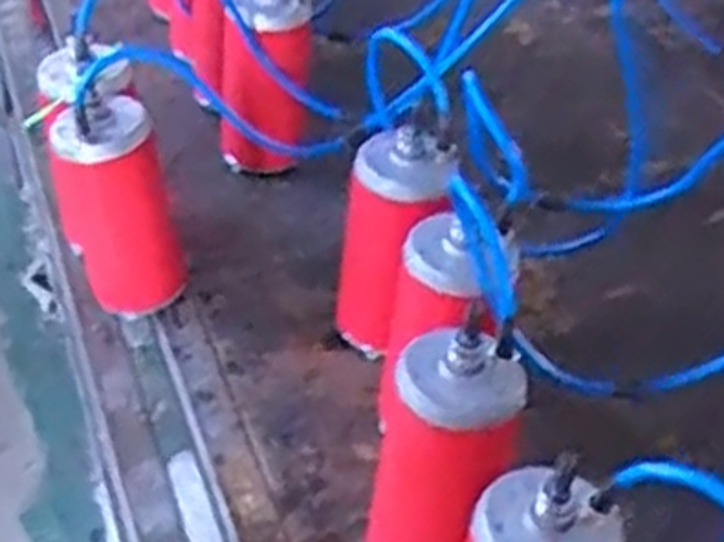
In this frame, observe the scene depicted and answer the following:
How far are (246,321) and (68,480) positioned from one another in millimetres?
922

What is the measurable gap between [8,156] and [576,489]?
6.026 ft

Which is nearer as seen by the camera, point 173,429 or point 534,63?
point 173,429

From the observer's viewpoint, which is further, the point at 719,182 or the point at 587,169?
the point at 587,169

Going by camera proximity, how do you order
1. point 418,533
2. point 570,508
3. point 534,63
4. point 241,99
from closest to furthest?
1. point 570,508
2. point 418,533
3. point 241,99
4. point 534,63

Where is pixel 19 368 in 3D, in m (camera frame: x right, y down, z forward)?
(-0.568, 0.163, 1.894)

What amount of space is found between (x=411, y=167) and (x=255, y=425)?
220mm

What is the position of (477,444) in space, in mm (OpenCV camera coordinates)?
(78, 117, 795)

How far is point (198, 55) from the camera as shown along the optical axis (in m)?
1.148

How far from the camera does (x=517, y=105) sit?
4.026 ft

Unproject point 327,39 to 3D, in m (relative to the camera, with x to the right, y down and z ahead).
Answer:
(-0.036, -0.238, 1.177)

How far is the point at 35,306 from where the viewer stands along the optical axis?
6.572ft

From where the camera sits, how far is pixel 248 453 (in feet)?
2.719

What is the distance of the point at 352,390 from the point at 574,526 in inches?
12.27

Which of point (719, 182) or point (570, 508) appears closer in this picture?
point (570, 508)

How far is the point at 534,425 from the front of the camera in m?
0.884

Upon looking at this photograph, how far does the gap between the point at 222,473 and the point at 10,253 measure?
1410mm

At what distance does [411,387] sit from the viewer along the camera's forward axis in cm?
66.6

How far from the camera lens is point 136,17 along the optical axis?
1.319 meters

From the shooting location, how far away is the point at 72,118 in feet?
2.707

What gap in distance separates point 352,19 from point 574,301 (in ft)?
1.269

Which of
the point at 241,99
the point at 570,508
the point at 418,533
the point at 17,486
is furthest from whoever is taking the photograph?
the point at 17,486

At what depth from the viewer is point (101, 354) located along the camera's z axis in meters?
0.881
